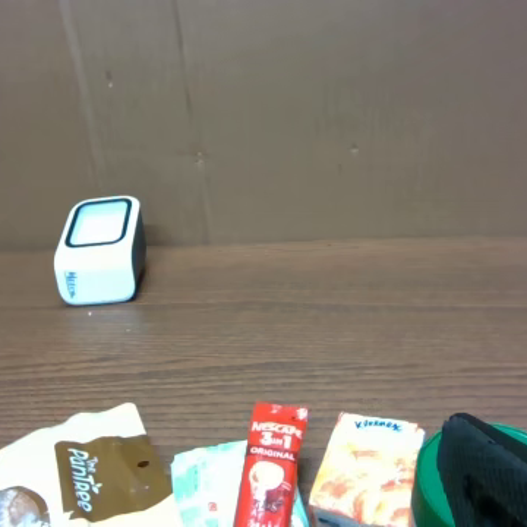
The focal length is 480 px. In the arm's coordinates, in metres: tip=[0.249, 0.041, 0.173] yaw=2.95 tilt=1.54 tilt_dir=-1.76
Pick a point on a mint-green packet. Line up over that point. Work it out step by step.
Mint-green packet: at (207, 467)
Spot straight below the gripper: below the picture
Gap right in the picture ~ -0.025 m
Gap up in the picture ~ 0.131 m
Picture right, in the arm's axes = (cos(yaw), sin(yaw)) = (cos(2.95), sin(2.95)) = (-0.982, 0.190)
Picture up, in the arm's axes = (-sin(yaw), cos(yaw)) = (-0.190, -0.982)
Move = gap right * picture right + gap up * picture up = -0.025 * (-0.982, 0.190) + 0.131 * (-0.190, -0.982) = (0.000, -0.133) m
Goal = tip + move = (0.249, 0.041) + (0.000, -0.133) = (0.249, -0.092) m
Distance to move = sqrt(0.000**2 + (-0.133)**2) = 0.133 m
Lined up before the move (within 0.02 m)? 0.133 >= 0.02, so no
